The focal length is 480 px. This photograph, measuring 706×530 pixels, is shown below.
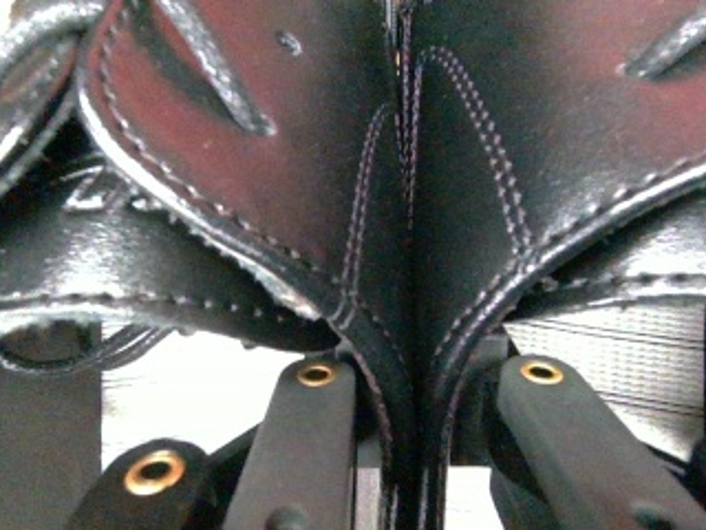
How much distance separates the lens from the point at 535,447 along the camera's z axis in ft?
0.198

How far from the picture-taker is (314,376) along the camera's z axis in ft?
0.247

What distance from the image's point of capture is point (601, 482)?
5.3 cm

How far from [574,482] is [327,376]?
0.037m

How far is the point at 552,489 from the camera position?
0.181 feet

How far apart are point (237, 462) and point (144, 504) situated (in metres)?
0.013

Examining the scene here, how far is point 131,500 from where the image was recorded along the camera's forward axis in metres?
0.054

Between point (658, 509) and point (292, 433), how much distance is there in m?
0.042

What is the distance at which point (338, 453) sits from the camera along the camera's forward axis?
0.192 feet

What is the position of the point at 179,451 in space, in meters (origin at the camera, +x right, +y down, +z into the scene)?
(-0.022, 0.024, 0.062)

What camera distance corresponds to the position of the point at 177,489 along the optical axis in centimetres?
5.6

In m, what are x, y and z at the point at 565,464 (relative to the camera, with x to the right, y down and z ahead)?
(0.025, 0.023, 0.055)

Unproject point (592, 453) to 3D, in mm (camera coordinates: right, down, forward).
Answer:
(29, 23, 57)

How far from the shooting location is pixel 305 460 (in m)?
0.057

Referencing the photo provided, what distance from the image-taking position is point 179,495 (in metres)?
0.055
